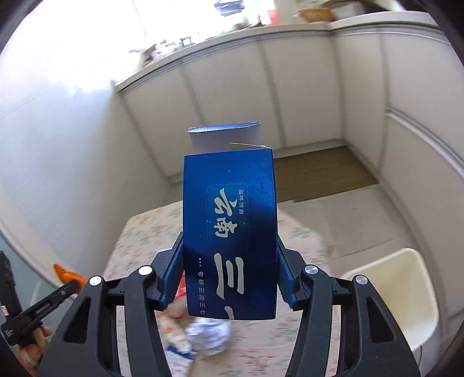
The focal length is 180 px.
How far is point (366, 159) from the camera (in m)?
0.723
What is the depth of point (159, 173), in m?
1.118
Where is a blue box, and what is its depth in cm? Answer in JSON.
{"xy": [229, 189], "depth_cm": 9.8}
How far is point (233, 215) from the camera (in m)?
0.095
